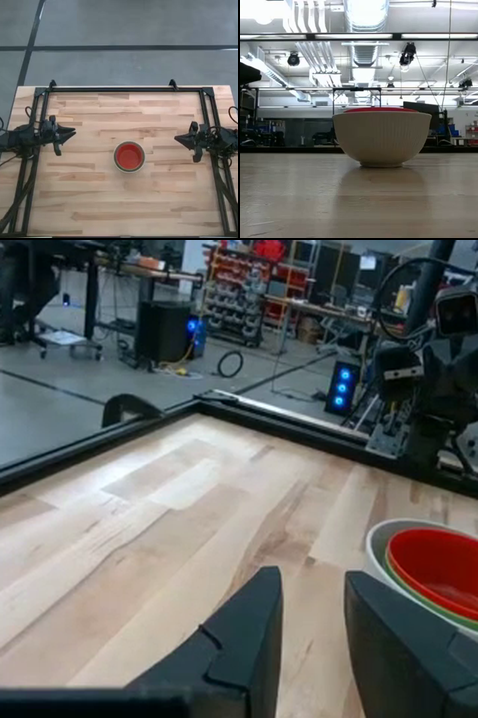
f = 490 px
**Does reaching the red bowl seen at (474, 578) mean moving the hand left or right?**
right

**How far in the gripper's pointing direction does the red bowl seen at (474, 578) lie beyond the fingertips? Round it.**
25 cm

